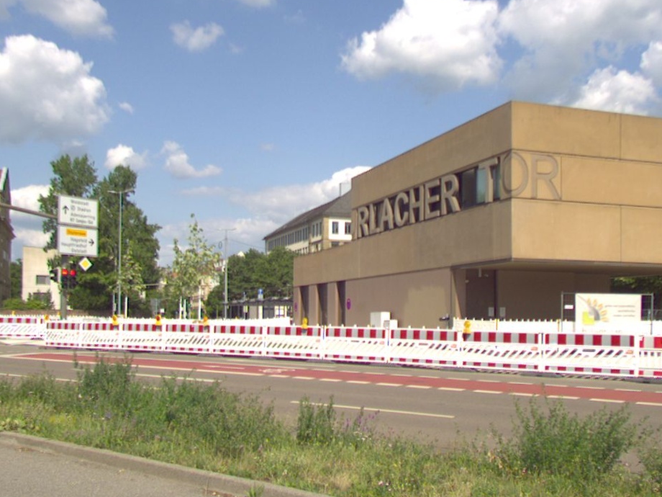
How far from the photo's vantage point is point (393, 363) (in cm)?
1982

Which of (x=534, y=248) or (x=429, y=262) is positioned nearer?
(x=534, y=248)

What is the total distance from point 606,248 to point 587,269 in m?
1.73

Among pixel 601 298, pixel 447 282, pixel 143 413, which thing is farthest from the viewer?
pixel 447 282

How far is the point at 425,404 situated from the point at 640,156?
15355mm

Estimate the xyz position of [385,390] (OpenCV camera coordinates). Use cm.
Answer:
(104, 263, 1365)

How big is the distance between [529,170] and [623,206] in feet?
11.8

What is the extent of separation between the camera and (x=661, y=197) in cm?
2384

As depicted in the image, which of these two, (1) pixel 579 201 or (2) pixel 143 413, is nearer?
(2) pixel 143 413

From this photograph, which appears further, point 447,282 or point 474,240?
point 447,282

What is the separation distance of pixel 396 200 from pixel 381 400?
17917 mm

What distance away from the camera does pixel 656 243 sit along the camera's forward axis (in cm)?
2365

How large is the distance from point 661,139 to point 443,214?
287 inches

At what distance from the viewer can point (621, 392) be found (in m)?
13.4

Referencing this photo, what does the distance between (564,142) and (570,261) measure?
3.57 metres

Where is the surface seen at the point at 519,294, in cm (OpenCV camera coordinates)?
(670, 160, 2584)

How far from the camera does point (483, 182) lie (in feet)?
78.3

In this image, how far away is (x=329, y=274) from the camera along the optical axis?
36.5 metres

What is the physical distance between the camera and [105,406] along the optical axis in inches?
331

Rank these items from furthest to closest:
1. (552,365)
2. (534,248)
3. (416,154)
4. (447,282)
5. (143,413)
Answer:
(416,154) → (447,282) → (534,248) → (552,365) → (143,413)

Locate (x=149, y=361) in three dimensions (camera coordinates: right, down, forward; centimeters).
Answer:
(-546, 328, 2122)

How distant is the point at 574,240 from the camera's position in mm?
22508

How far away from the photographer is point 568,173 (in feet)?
74.3
